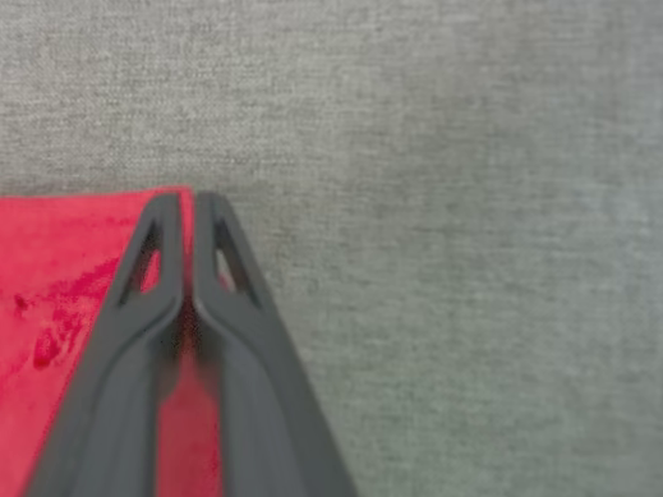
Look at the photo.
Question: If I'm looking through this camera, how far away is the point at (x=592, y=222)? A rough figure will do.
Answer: 0.14 m

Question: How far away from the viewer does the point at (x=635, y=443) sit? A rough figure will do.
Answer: 0.14 m

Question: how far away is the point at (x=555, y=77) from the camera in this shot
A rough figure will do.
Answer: 0.14 m

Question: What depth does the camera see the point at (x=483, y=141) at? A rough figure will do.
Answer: 0.14 m

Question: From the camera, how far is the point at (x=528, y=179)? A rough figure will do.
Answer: 0.14 m

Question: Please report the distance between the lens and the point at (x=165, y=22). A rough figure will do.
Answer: 0.14 m

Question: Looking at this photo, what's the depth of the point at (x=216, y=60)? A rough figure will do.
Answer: 0.14 m

